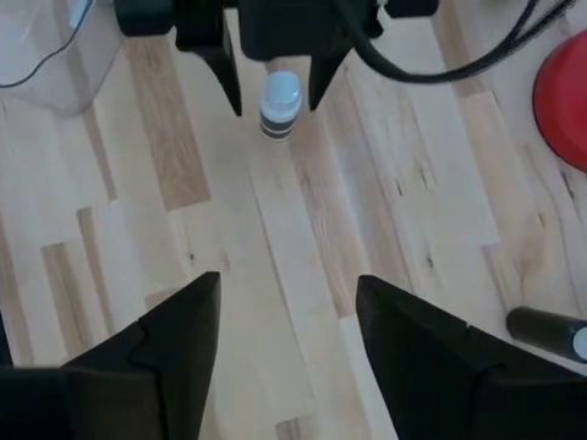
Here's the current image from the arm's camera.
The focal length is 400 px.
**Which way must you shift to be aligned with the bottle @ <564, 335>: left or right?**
The answer is right.

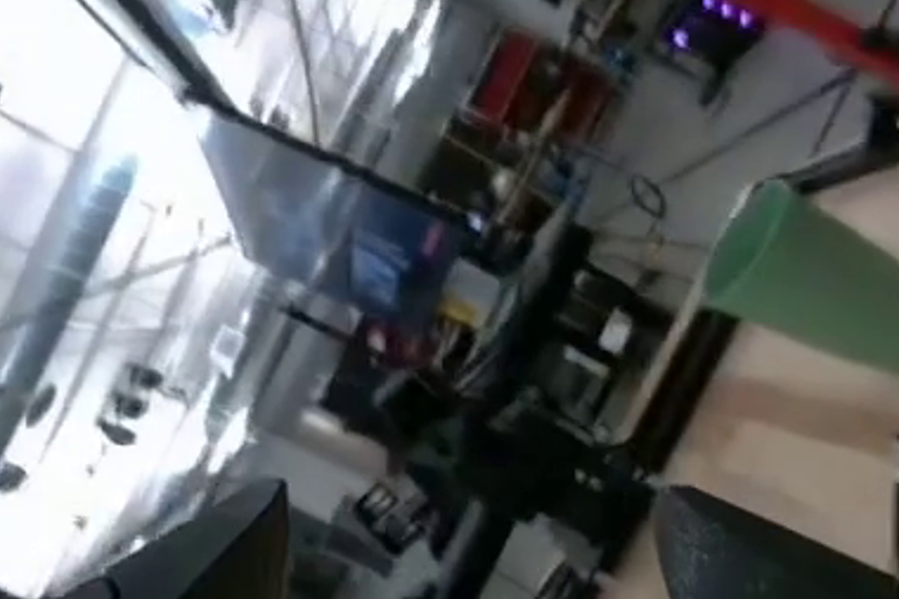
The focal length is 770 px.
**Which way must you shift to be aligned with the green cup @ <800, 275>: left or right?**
The answer is right.

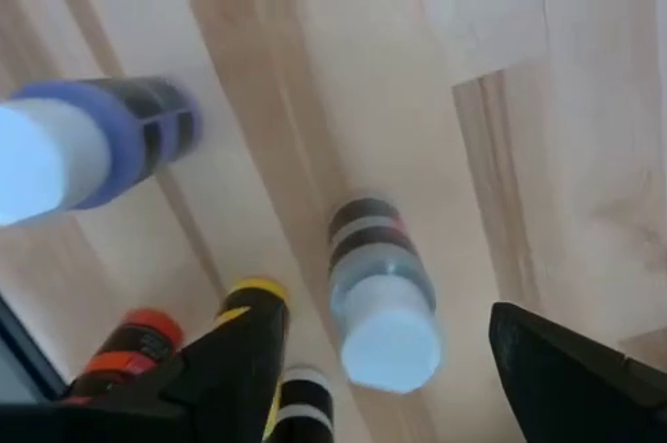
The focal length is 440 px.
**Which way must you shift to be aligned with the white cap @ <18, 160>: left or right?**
The answer is left.

